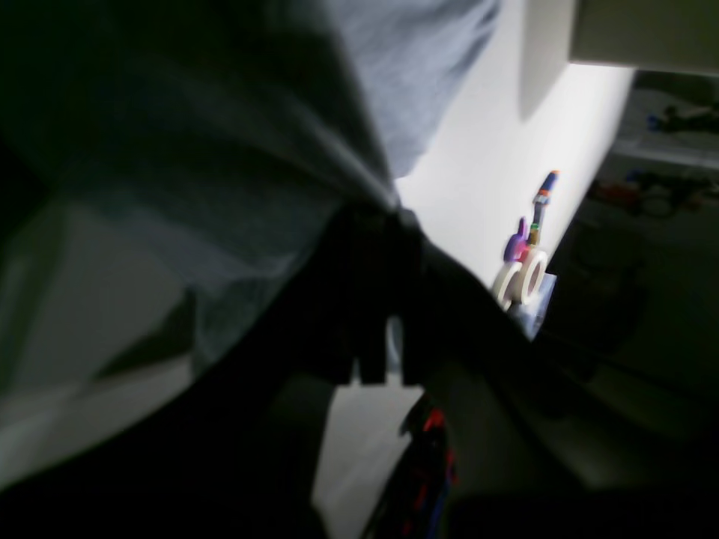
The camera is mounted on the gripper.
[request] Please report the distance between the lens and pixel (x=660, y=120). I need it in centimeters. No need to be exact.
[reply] 161 centimeters
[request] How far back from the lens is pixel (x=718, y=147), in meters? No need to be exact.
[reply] 1.51 meters
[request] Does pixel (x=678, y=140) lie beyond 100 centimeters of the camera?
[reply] yes
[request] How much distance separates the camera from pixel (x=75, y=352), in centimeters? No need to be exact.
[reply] 16 centimeters
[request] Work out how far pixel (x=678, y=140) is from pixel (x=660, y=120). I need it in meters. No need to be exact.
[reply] 0.11 meters
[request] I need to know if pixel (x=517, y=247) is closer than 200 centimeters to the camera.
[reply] yes
